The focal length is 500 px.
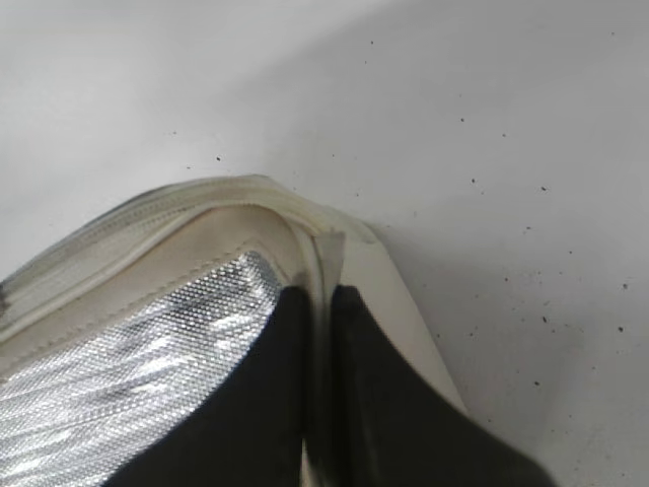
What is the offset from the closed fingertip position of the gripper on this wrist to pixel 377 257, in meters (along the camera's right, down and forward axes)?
(0.024, -0.011, 0.103)

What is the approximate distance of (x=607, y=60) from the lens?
219mm

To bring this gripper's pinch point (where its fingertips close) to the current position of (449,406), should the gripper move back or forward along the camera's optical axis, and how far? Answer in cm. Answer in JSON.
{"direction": "back", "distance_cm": 4.9}

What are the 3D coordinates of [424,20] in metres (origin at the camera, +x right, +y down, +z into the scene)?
(0.047, -0.098, 0.241)

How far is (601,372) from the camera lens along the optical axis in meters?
0.210

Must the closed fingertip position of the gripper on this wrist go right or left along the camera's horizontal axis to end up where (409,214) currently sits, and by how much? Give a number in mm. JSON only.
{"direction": "right", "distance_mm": 40}

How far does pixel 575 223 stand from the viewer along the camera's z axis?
0.217 m

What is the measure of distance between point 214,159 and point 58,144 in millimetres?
100

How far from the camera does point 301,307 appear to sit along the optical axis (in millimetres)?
106

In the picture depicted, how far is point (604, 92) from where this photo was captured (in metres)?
0.218

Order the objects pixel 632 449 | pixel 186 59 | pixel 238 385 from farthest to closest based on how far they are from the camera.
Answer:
pixel 186 59
pixel 632 449
pixel 238 385

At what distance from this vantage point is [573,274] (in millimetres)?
215

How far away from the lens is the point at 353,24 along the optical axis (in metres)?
0.251

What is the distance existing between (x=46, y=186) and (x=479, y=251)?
24.3cm

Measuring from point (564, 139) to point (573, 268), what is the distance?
0.057 metres

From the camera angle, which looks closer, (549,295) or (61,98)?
(549,295)

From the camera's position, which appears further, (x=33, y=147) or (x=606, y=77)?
(x=33, y=147)

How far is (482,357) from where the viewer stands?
22.2 cm

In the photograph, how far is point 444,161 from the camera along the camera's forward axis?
0.767 feet

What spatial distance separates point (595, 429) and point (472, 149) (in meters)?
0.130

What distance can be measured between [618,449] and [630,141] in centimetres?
12.9

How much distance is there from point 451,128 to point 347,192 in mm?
58

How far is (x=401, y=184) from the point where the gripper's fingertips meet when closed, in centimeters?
13.1

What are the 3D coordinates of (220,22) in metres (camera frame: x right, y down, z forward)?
(-0.057, -0.109, 0.270)

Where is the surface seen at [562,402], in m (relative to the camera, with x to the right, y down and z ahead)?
(0.100, 0.075, 0.213)

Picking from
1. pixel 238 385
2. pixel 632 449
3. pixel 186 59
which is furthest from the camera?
pixel 186 59

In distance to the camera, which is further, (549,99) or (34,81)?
(34,81)
